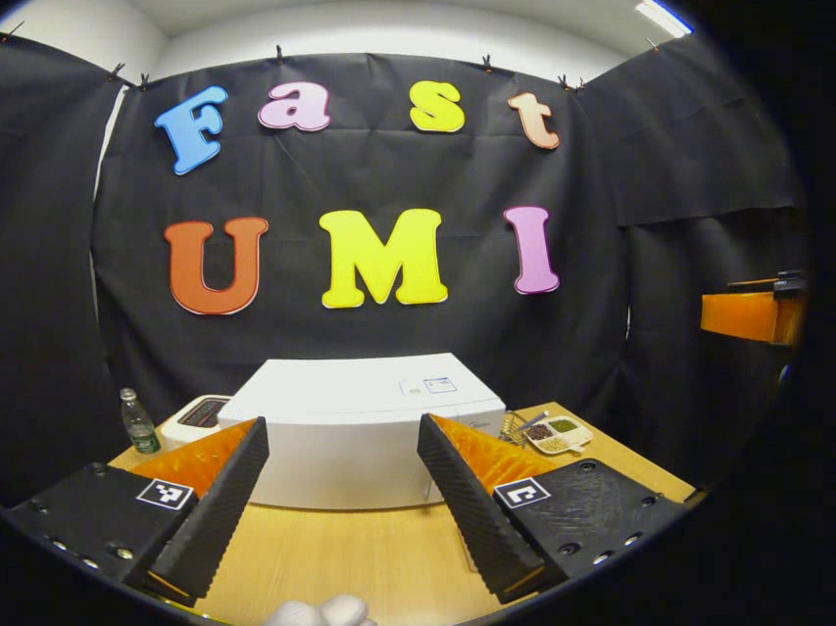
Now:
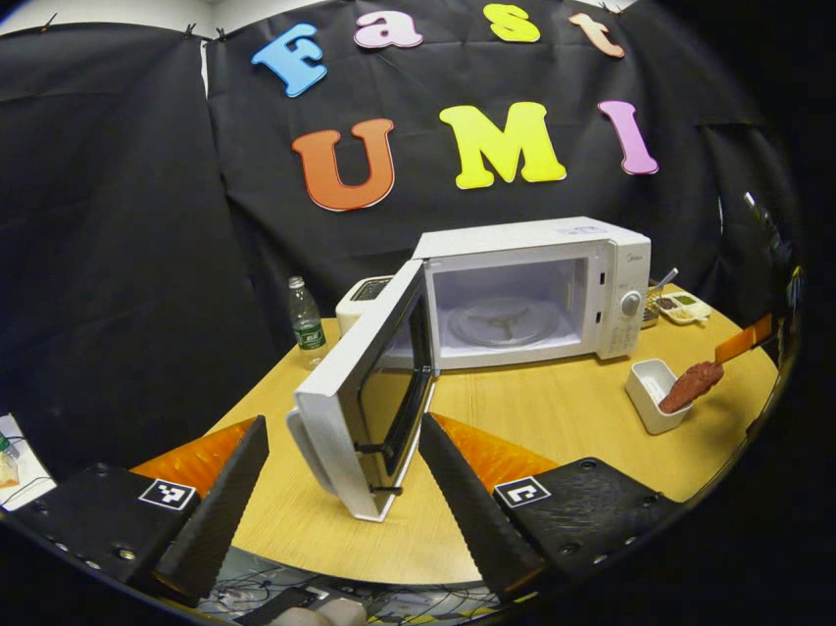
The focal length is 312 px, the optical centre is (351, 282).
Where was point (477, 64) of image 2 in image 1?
[379, 158]
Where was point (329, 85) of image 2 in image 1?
[217, 167]
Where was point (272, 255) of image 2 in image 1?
[133, 343]
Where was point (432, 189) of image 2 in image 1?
[296, 304]
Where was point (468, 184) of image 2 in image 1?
[335, 303]
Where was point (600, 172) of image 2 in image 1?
[488, 292]
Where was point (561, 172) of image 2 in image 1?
[441, 294]
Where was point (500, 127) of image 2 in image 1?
[383, 239]
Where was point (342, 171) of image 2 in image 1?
[207, 272]
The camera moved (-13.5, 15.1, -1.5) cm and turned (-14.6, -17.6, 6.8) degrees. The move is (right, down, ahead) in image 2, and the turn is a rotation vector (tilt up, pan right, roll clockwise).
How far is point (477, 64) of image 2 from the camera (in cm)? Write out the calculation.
In image 1: (379, 158)
Lens distortion: too large to triangulate
Estimated depth ≈ 69.0 cm
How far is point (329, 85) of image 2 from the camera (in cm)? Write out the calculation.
In image 1: (217, 167)
Lens distortion: too large to triangulate
Estimated depth ≈ 81.0 cm
